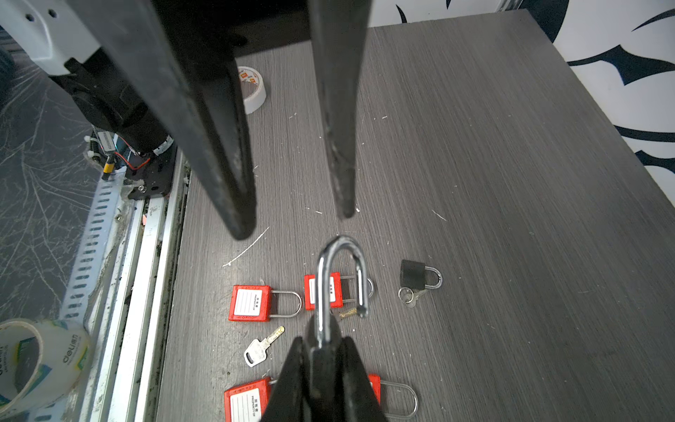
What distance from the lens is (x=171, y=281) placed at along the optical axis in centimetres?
32.2

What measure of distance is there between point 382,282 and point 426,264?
66 mm

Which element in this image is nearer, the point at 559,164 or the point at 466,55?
the point at 559,164

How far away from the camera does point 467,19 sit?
20.58 inches

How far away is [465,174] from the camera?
368mm

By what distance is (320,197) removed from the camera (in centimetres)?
36.0

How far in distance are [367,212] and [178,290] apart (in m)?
0.276

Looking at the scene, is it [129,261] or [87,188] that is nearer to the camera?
[129,261]

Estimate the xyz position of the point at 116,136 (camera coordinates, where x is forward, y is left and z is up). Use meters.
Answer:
(0.365, 0.316, 0.110)

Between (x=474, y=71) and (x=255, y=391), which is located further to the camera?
(x=474, y=71)

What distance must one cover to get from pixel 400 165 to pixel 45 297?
20.66 inches

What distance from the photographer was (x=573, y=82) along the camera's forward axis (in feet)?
1.436

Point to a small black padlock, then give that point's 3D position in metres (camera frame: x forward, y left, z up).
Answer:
(325, 359), at (0.074, -0.001, -0.043)

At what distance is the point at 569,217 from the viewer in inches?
13.25

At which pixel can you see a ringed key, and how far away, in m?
[407, 295], 0.301 m

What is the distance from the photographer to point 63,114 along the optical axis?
1.435 ft

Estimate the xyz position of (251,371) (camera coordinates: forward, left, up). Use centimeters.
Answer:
(27.5, 8.2, -17.2)

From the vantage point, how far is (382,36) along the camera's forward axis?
0.508 metres

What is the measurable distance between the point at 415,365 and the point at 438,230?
0.541 feet
